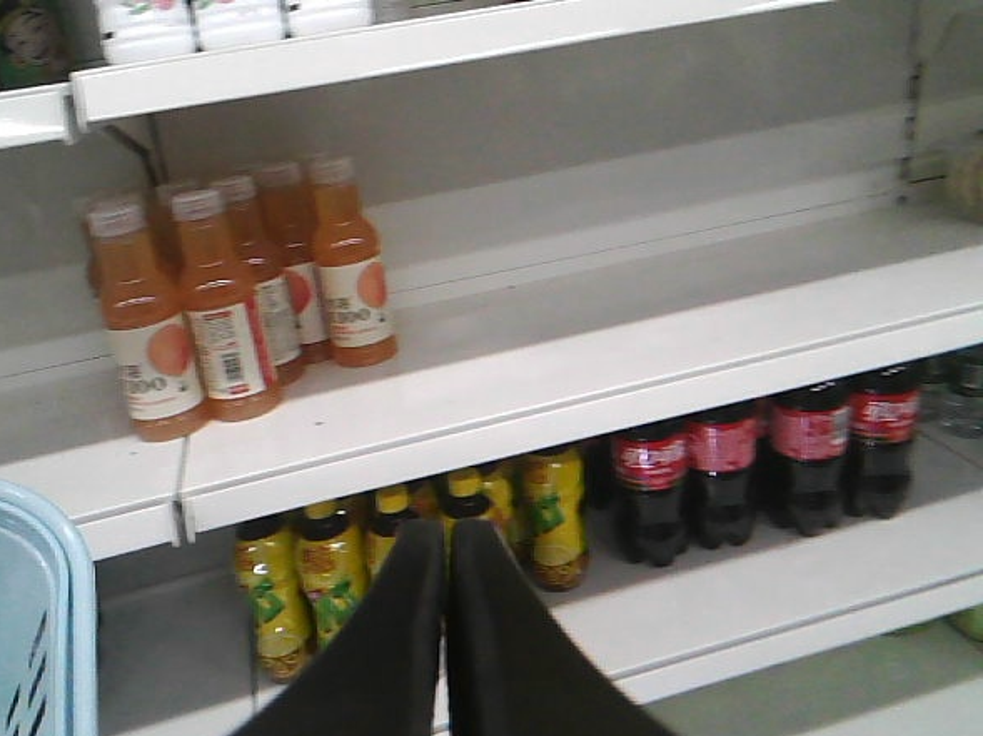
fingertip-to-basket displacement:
17 centimeters left, then 13 centimeters down, then 17 centimeters forward
